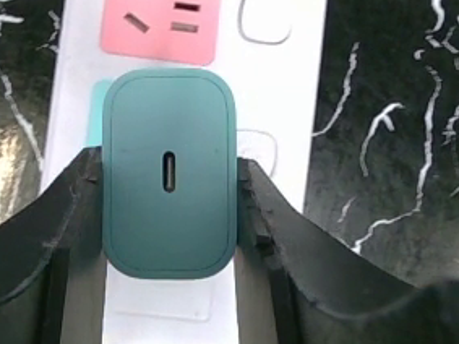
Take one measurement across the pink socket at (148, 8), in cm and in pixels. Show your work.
True span ≈ 3.3 cm
Opposite edges: (105, 4), (218, 15)
Span in pixels = sqrt((218 - 105)^2 + (15 - 4)^2) = 114 px
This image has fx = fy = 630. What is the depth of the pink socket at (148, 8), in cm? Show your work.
Distance from the camera = focal length * true span / span in pixels = 630 * 3.3 / 114 = 18.2 cm
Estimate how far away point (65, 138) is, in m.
0.18
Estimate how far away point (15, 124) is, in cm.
21.2
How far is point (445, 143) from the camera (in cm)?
22.2
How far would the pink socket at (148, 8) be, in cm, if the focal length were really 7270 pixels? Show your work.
Distance from the camera = focal length * true span / span in pixels = 7270 * 3.3 / 114 = 210.4 cm
